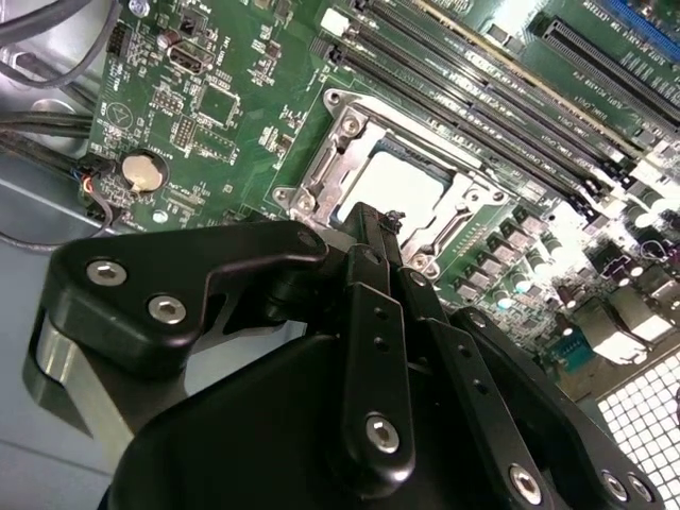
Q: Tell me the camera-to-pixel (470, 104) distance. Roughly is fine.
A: 18cm.
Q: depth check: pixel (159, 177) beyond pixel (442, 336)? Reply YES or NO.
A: YES.
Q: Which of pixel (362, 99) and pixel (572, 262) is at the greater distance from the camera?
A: Pixel (572, 262).
